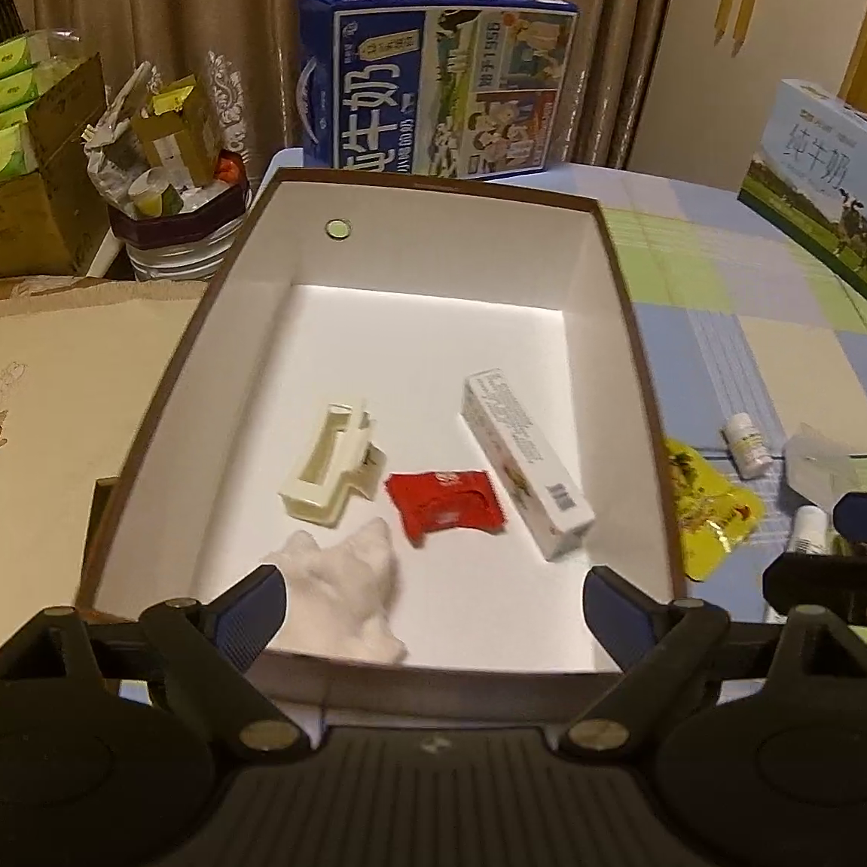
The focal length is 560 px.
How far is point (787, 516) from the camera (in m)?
0.366
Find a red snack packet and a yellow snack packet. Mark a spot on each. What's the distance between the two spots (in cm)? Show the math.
Red snack packet: at (447, 499), depth ~ 32.9 cm
Yellow snack packet: at (718, 512), depth ~ 35.2 cm
Offset in the image plane ~ 19.1 cm
Depth offset = 35.2 - 32.9 = 2.3 cm
Distance = sqrt(offset in the image plane**2 + depth offset**2) = sqrt(19.1**2 + 2.3**2) = 19.2 cm
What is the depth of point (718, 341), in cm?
47.5
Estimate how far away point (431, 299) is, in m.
0.465
